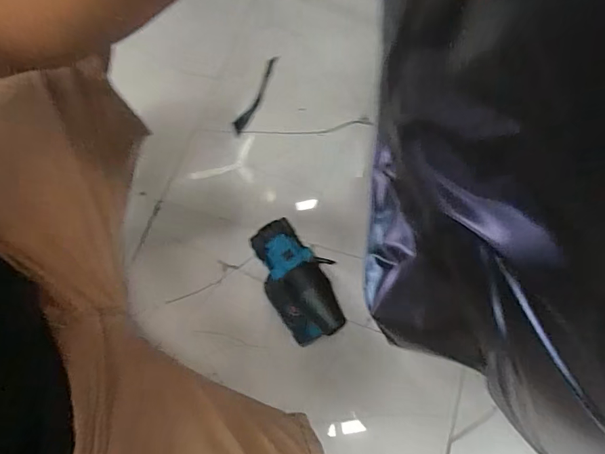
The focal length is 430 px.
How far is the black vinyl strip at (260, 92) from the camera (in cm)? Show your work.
Opposite edges: (278, 58), (235, 134)
Actual size ≈ 18.2 cm
Apparent size = √((278 − 235)² + (134 − 58)²) = 87 px
Distance = focal length × actual size ÷ apparent size = 430 × 18.2 ÷ 87 = 90.0 cm
